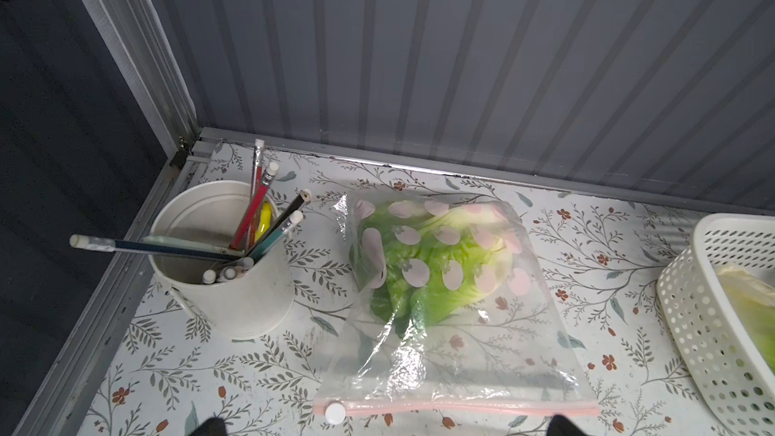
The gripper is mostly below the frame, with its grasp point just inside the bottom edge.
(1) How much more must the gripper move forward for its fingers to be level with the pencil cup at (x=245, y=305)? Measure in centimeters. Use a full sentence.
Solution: The forward distance from the fingertips along the gripper's pointing direction to the pencil cup at (x=245, y=305) is 15.3 cm.
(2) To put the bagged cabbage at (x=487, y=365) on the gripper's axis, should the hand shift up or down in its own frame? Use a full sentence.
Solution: In the gripper's own frame, the vertical direction toward the bagged cabbage at (x=487, y=365) is down.
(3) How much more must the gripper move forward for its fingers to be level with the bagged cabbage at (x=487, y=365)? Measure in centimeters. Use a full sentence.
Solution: The forward distance from the fingertips along the gripper's pointing direction to the bagged cabbage at (x=487, y=365) is 18.7 cm.
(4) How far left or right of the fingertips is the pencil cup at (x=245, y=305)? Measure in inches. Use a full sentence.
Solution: The arm's lateral step to align the jaws with the pencil cup at (x=245, y=305) is 4.4 in left.
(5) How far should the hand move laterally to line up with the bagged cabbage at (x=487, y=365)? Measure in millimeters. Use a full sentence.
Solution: In the left-right direction, the bagged cabbage at (x=487, y=365) is displaced from the claw by 109 mm right.
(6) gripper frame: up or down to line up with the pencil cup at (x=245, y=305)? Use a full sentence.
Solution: To aim directly at the pencil cup at (x=245, y=305), the end effector must shift, in its own frame, down.
